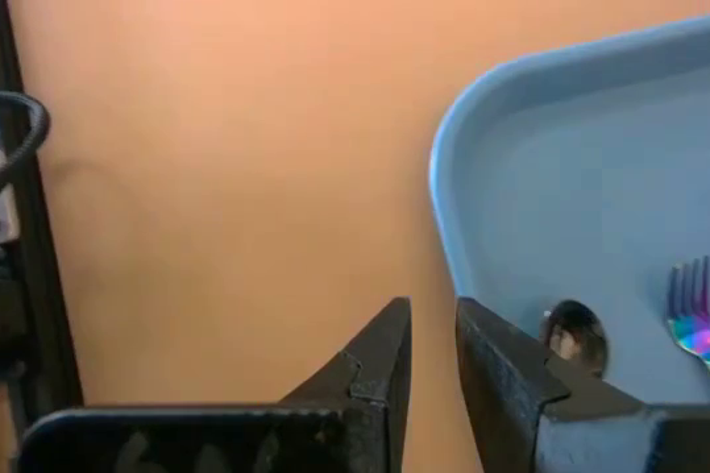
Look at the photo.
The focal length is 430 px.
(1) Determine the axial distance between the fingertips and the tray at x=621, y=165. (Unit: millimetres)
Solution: About 142 mm
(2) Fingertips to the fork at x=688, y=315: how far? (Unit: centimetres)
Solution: About 19.2 cm
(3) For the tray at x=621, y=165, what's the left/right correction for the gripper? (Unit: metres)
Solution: Right: 0.116 m
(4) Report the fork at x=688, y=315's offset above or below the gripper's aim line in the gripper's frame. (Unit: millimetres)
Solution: Down: 61 mm
